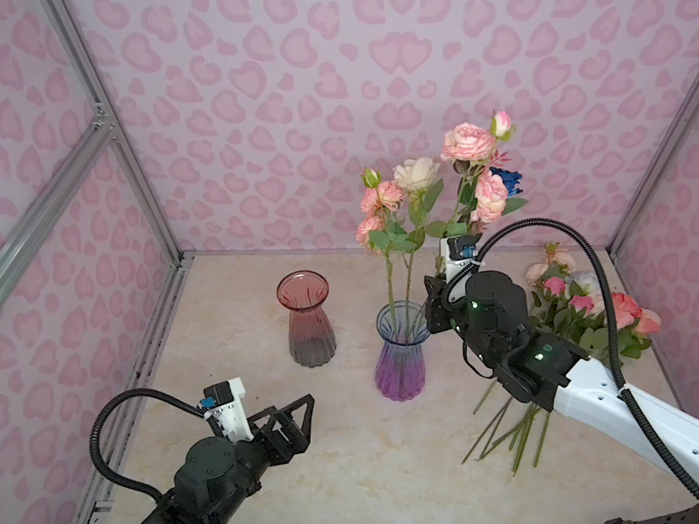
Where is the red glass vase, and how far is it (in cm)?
(312, 342), 93.9 cm
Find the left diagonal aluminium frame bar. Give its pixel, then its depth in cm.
(59, 190), 78.6 cm
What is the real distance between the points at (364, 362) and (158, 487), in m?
0.514
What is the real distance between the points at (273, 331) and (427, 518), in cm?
51.9
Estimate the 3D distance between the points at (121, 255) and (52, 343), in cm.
27.6
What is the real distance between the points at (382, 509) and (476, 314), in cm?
46.0
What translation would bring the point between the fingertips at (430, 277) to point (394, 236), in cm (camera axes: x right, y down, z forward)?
-5.9, -6.7, -0.3
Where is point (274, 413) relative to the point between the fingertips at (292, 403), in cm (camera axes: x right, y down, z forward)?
-1.0, -0.9, -9.2
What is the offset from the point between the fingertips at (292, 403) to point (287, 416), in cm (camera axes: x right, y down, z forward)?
0.9, -0.5, -9.5
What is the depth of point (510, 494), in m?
0.845
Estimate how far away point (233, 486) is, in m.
0.569
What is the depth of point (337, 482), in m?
0.863
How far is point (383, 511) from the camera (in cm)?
82.4
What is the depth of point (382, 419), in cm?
93.8
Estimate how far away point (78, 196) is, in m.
0.895
